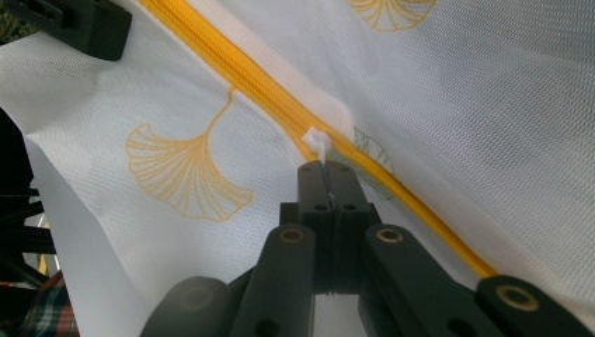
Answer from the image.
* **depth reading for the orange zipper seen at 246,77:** 13.8 centimeters
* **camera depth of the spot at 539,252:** 8.9 centimeters
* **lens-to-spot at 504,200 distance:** 10.5 centimeters
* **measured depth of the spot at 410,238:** 6.9 centimeters
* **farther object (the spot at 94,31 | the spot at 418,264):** The spot at 94,31
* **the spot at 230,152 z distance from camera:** 14.7 centimeters
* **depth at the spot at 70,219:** 22.9 centimeters
